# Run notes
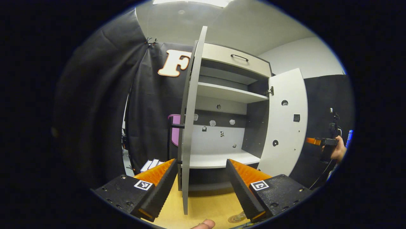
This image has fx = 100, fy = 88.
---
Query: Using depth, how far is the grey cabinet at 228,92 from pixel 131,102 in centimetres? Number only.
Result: 67.3
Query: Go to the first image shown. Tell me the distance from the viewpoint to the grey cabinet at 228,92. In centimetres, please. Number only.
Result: 54.5
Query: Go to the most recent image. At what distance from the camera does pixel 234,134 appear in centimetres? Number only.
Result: 75.6
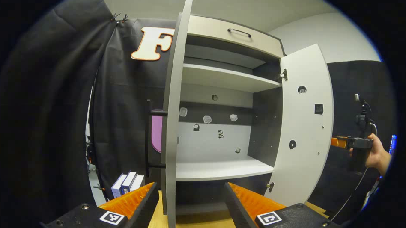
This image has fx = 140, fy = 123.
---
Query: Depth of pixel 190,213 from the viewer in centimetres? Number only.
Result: 42.0
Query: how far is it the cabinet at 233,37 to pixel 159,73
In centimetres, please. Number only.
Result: 45.1
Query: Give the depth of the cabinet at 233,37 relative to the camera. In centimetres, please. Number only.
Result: 48.9
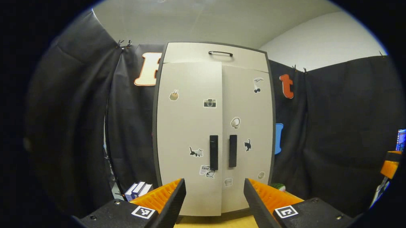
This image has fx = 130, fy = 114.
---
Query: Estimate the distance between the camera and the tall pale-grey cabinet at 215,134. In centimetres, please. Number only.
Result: 42.4
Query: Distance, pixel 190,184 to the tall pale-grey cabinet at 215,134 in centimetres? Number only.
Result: 24.3
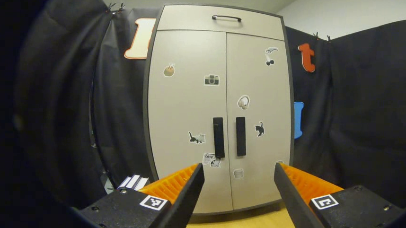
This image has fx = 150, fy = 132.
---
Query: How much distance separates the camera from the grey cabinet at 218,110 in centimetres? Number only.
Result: 46.2
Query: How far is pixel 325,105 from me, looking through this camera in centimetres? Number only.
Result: 91.8
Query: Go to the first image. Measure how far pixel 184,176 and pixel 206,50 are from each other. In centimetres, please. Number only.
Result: 61.0
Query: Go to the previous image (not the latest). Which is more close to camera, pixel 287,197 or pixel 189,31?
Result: pixel 287,197
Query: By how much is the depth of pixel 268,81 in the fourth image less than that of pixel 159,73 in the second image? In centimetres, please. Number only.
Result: 25.0
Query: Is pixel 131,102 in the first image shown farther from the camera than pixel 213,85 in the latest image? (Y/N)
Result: Y.
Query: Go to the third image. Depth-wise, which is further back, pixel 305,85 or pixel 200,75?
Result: pixel 305,85
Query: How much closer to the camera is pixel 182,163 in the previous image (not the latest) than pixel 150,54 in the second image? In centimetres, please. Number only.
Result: 25.4
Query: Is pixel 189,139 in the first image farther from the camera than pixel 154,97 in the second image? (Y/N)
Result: N.
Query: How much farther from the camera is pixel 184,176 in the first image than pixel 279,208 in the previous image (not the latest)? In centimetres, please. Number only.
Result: 11.5
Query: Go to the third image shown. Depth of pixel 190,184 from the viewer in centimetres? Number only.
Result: 41.9
